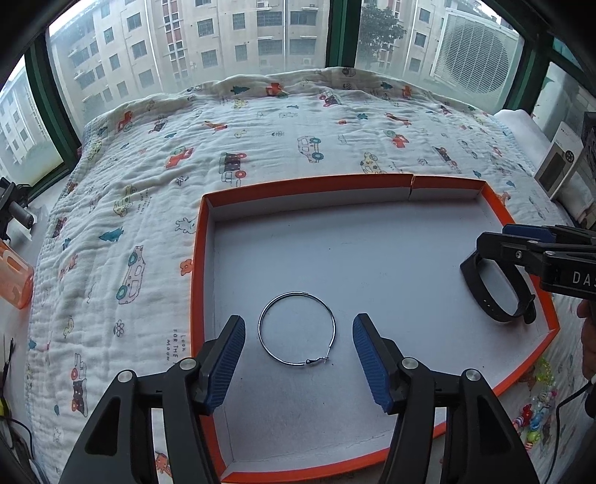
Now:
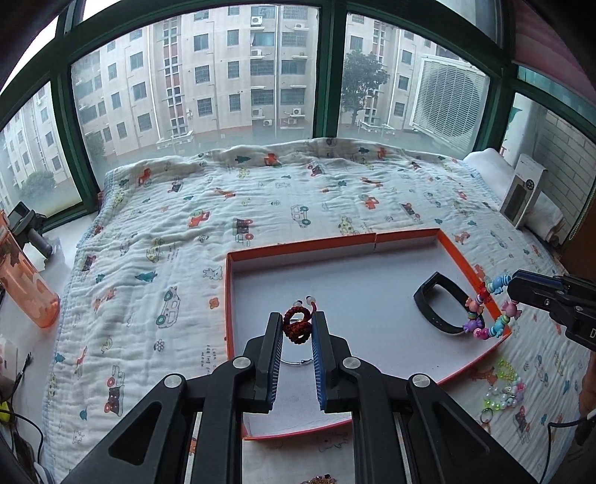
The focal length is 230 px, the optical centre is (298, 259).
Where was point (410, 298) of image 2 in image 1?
[455, 267]
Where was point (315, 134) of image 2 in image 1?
[328, 67]
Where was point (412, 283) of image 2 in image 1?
[454, 246]
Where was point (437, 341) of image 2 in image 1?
[484, 331]
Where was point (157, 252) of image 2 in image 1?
[126, 203]
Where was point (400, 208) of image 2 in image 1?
[434, 151]
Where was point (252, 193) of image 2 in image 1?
[249, 123]
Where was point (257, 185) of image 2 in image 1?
[255, 116]
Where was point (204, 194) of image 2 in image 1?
[189, 129]
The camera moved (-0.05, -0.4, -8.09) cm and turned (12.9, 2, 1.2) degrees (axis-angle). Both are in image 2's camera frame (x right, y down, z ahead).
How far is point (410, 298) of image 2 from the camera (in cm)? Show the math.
Match in image 1: (455, 267)
Lens distortion: too large to triangulate
Estimated depth ≈ 24.4 cm
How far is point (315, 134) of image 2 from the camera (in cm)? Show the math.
Match in image 1: (328, 67)
Lens distortion: too large to triangulate
Estimated depth ≈ 47.2 cm
